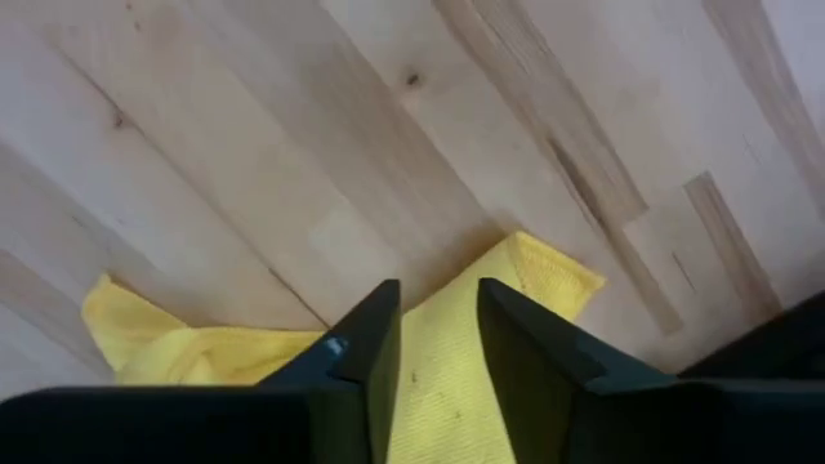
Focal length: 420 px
How far is it from the fingertips to the yellow fabric at (444,361)? Tell me briefly.
Answer:
Distance is 0.074 m.
